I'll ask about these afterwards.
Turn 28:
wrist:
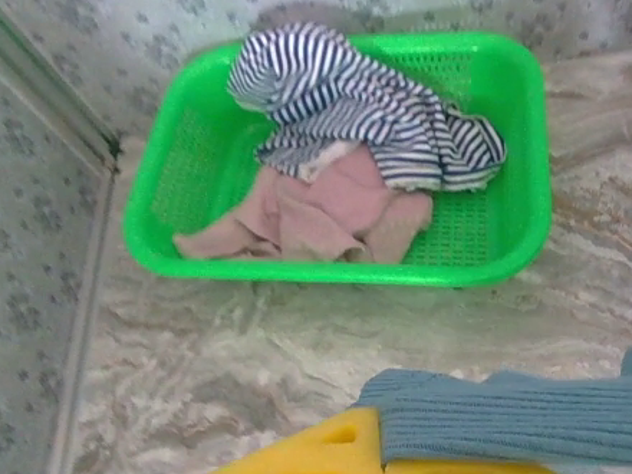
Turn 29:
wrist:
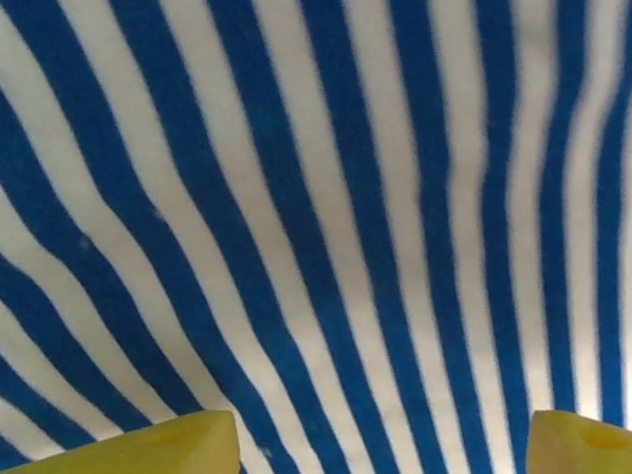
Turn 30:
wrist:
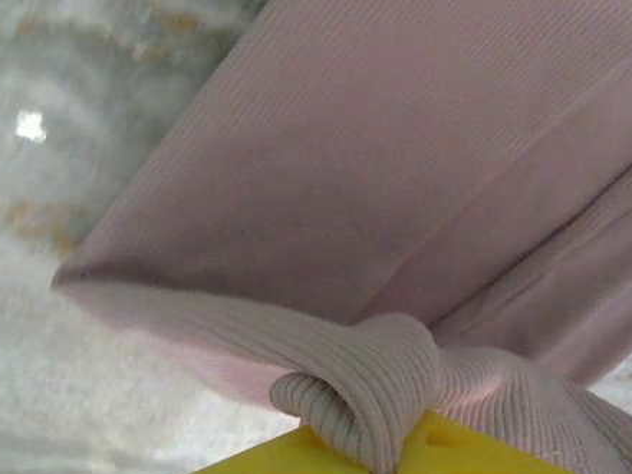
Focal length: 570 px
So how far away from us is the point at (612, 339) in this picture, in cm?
20.5
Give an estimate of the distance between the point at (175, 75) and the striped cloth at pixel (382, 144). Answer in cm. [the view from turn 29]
3.0
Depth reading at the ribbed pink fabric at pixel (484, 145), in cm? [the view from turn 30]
15.4
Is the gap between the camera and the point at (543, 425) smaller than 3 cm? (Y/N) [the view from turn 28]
N
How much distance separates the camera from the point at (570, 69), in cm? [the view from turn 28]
60.9
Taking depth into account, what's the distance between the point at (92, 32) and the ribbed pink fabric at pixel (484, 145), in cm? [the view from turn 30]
10.2
